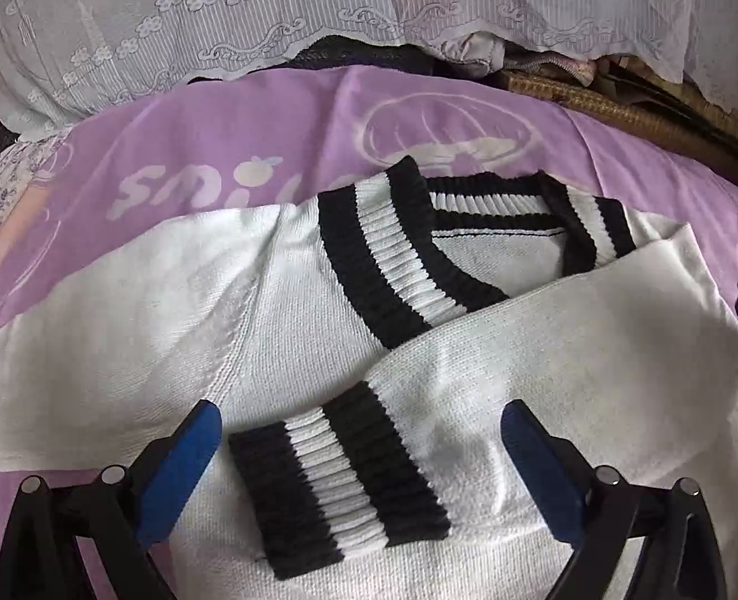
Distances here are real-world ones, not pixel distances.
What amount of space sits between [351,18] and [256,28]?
142 millimetres

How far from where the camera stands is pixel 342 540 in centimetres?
9.5

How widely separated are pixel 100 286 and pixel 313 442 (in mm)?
164

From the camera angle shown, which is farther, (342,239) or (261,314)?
(342,239)

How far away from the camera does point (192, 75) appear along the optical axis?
414 millimetres

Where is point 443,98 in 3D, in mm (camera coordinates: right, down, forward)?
(74, -198, 287)

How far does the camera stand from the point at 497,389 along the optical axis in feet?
0.422

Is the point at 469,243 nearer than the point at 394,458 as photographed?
No

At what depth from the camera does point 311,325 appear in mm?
154

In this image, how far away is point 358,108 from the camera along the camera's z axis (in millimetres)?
284

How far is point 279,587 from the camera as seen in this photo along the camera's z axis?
0.085m

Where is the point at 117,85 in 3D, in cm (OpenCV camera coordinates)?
(-45.1, -39.4, 39.5)

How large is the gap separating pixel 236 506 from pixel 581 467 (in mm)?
114

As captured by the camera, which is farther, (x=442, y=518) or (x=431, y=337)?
(x=431, y=337)

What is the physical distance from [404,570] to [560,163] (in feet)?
0.964

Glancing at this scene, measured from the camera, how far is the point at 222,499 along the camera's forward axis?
0.103 metres

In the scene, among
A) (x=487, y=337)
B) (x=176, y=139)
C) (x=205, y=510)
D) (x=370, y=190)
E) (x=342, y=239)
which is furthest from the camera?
(x=176, y=139)

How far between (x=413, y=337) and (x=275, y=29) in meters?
0.497

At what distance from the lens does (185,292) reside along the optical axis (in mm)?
163

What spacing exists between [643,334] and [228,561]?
0.720 feet

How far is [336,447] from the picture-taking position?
0.115 metres

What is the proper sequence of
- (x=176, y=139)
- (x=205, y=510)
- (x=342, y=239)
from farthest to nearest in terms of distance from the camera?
1. (x=176, y=139)
2. (x=342, y=239)
3. (x=205, y=510)

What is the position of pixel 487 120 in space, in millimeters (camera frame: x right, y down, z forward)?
(108, -162, 264)
